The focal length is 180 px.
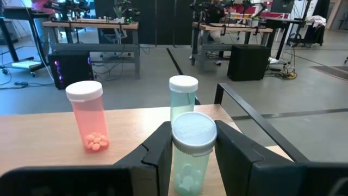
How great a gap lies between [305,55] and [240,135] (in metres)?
5.569

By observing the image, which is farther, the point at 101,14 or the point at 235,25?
the point at 101,14

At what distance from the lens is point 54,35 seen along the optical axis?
2.665 m

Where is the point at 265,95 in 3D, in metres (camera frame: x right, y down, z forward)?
(1.310, -0.040, 2.624)

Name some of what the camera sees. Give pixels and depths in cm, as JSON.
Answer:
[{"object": "red bottle", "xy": [90, 115], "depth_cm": 14.5}, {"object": "pale-wood shelf", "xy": [44, 137], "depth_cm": 18.1}, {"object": "pale green white-capped bottle", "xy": [190, 147], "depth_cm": 9.3}]

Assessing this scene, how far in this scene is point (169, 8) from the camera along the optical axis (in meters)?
4.322

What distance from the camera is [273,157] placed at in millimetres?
63

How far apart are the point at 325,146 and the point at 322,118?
0.630 m

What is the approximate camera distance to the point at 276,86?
9.694 feet

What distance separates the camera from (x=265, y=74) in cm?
344.1

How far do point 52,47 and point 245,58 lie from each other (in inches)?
113.96

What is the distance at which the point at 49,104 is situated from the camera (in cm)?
211.3

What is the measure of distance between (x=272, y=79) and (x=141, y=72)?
7.920ft

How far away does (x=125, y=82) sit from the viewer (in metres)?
2.749

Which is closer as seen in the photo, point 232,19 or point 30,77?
point 30,77

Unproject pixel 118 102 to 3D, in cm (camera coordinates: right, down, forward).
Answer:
(-74.7, 6.2, 220.9)

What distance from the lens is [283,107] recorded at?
2.334 m

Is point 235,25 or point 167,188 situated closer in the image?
point 167,188
